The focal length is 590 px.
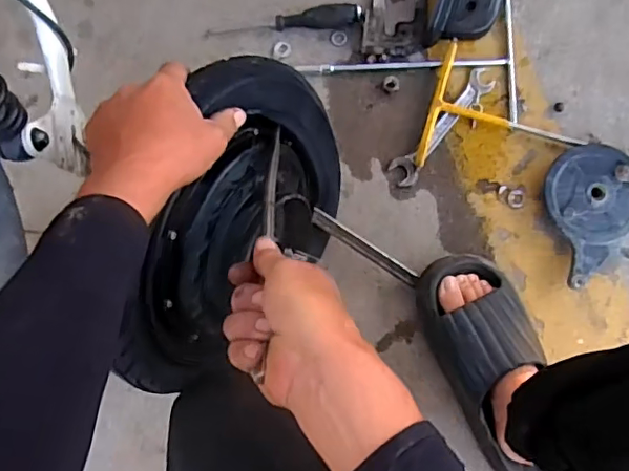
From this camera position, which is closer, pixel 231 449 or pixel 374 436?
pixel 374 436

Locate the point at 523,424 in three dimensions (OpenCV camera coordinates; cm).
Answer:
(20.3, 18.3, 55.9)

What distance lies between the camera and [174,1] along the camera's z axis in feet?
2.735

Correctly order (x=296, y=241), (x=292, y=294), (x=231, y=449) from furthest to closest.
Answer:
(x=296, y=241)
(x=231, y=449)
(x=292, y=294)

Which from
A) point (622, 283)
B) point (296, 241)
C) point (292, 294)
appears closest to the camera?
point (292, 294)

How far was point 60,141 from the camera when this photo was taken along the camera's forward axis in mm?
530

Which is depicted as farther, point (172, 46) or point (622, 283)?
point (172, 46)

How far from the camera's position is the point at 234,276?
1.360ft

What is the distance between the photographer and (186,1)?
83.3 cm

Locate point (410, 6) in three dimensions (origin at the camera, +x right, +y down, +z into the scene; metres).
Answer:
(0.129, -0.309, 0.785)

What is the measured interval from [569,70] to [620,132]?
10.4cm

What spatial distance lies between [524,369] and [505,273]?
13.9cm

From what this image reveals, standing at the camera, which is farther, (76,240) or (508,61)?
(508,61)

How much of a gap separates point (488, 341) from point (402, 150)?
0.890 ft

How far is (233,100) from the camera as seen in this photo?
48.7cm

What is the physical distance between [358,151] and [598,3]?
377 mm

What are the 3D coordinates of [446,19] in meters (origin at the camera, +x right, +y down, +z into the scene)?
(0.171, -0.279, 0.747)

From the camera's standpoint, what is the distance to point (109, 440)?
2.433 feet

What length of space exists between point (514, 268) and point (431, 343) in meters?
0.145

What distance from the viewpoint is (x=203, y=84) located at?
1.538 ft

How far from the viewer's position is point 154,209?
1.260 ft

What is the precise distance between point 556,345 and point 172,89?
55.4 centimetres

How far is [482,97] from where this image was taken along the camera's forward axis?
757 mm
